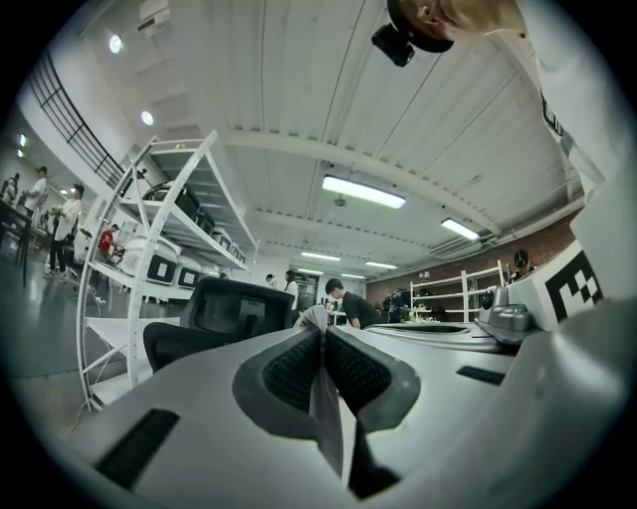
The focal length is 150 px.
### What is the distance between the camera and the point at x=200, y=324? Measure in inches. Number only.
12.0

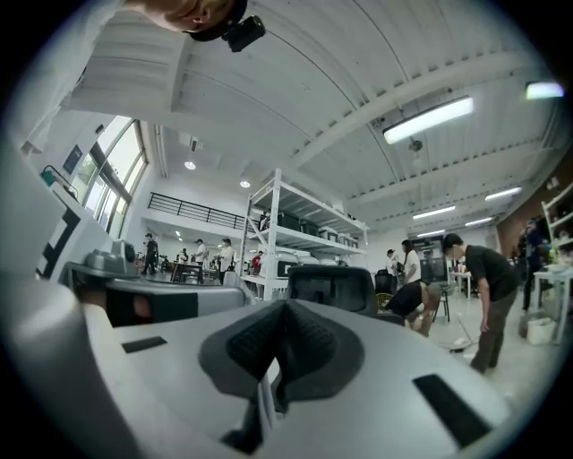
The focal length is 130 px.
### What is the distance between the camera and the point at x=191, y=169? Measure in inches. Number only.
203.6

